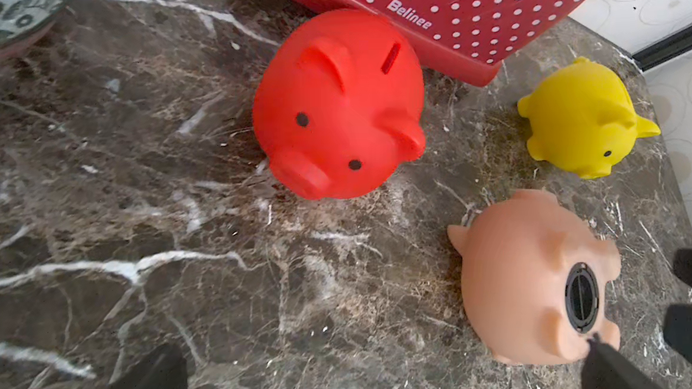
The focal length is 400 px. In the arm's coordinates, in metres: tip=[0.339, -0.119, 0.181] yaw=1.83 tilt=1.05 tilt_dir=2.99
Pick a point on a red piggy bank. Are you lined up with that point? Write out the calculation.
Red piggy bank: at (337, 104)
Where the gripper would land, going straight down: (209, 356)
Gap right in the image ≈ 0.023 m
Gap up in the image ≈ 0.112 m
Image right, in the arm's axes = (cos(yaw), sin(yaw)) = (cos(1.83), sin(1.83)) = (-0.256, 0.967)
Image up, in the arm's axes = (-sin(yaw), cos(yaw)) = (-0.967, -0.256)
Move = gap right × image right + gap up × image up = 0.023 × (-0.256, 0.967) + 0.112 × (-0.967, -0.256) = (-0.114, -0.006) m
Target = tip + move = (0.339, -0.119) + (-0.114, -0.006) = (0.225, -0.125) m
Distance to move = √((-0.114)² + (-0.006)²) = 0.114 m
Lined up (within 0.02 m)? 0.114 ≥ 0.02, so no
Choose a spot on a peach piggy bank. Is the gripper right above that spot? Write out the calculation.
Peach piggy bank: at (539, 267)
Where the gripper would land, going straight down: (209, 356)
Gap right in the image ≈ 0.187 m
Gap up in the image ≈ 0.049 m
Image right, in the arm's axes = (cos(yaw), sin(yaw)) = (cos(1.83), sin(1.83)) = (-0.256, 0.967)
Image up, in the arm's axes = (-sin(yaw), cos(yaw)) = (-0.967, -0.256)
Move = gap right × image right + gap up × image up = 0.187 × (-0.256, 0.967) + 0.049 × (-0.967, -0.256) = (-0.095, 0.168) m
Target = tip + move = (0.339, -0.119) + (-0.095, 0.168) = (0.244, 0.049) m
Distance to move = √((-0.095)² + 0.168²) = 0.193 m
Lined up (within 0.02 m)? 0.193 ≥ 0.02, so no
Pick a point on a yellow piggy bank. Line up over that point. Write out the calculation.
Yellow piggy bank: at (587, 124)
Where the gripper would land, going straight down: (209, 356)
Gap right in the image ≈ 0.313 m
Gap up in the image ≈ 0.192 m
Image right, in the arm's axes = (cos(yaw), sin(yaw)) = (cos(1.83), sin(1.83)) = (-0.256, 0.967)
Image up, in the arm's axes = (-sin(yaw), cos(yaw)) = (-0.967, -0.256)
Move = gap right × image right + gap up × image up = 0.313 × (-0.256, 0.967) + 0.192 × (-0.967, -0.256) = (-0.266, 0.254) m
Target = tip + move = (0.339, -0.119) + (-0.266, 0.254) = (0.073, 0.135) m
Distance to move = √((-0.266)² + 0.254²) = 0.368 m
Lined up to begin with (within 0.02 m)? 0.368 ≥ 0.02, so no
